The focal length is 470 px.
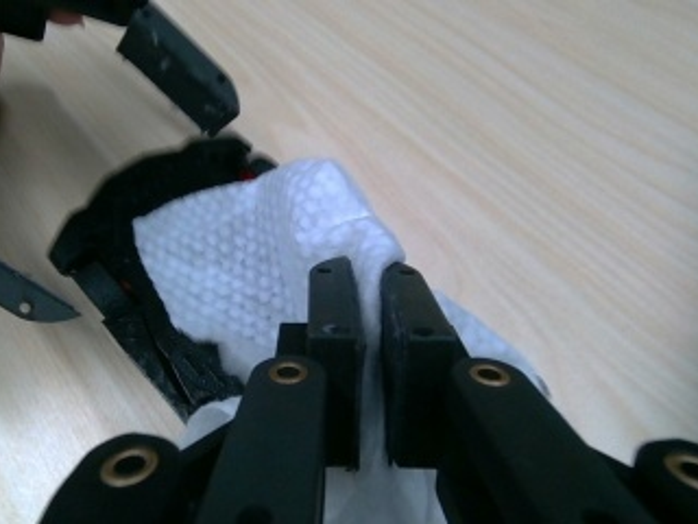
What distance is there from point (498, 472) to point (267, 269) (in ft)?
0.22

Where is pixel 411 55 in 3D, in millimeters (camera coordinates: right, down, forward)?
(30, -103, 238)

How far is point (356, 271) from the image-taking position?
9.9 centimetres

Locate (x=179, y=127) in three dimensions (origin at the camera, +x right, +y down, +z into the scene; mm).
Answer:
(-71, -57, 194)

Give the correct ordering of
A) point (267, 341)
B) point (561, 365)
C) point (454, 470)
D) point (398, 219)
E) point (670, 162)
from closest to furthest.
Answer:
point (454, 470), point (267, 341), point (561, 365), point (398, 219), point (670, 162)

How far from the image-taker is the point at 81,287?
111mm

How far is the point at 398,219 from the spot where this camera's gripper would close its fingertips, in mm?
76

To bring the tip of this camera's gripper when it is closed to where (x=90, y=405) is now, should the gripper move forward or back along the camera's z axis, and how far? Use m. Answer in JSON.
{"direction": "forward", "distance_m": 0.020}

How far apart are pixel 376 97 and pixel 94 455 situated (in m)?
0.20

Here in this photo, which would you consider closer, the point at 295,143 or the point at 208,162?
the point at 208,162

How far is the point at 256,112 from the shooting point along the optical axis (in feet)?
0.67

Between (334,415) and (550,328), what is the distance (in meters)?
0.12

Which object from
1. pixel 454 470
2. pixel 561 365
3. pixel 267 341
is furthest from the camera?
pixel 561 365

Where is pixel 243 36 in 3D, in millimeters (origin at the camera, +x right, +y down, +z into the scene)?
(-53, -113, 232)

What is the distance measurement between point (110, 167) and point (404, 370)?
0.514 ft

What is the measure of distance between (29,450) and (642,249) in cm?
21.9

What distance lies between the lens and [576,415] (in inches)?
5.94

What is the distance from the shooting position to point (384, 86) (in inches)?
8.78

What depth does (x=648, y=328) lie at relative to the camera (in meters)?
0.17

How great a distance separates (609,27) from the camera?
0.27 metres

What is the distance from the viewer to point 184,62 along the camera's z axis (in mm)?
138

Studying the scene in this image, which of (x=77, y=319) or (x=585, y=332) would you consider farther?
(x=585, y=332)

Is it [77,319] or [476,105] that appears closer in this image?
[77,319]

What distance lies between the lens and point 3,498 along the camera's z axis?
11.8 centimetres

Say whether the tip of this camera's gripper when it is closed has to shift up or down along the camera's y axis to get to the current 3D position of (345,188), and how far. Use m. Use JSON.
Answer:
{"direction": "up", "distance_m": 0.024}

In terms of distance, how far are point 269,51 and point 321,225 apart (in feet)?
0.53

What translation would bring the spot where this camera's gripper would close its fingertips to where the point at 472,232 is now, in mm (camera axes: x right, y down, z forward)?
(46, -20, 71)
